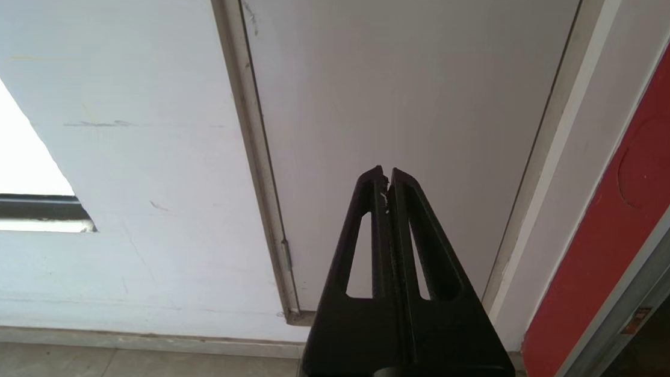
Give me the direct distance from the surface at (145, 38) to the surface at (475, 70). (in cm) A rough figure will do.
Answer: That's roughly 51 centimeters.
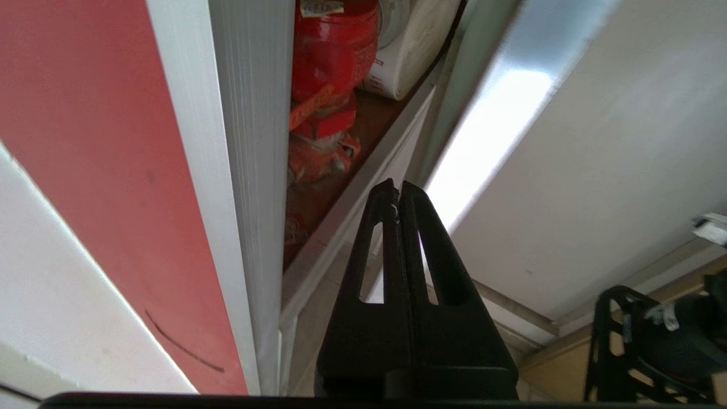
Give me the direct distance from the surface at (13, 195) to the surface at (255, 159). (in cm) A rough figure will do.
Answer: That's roughly 20 centimeters.
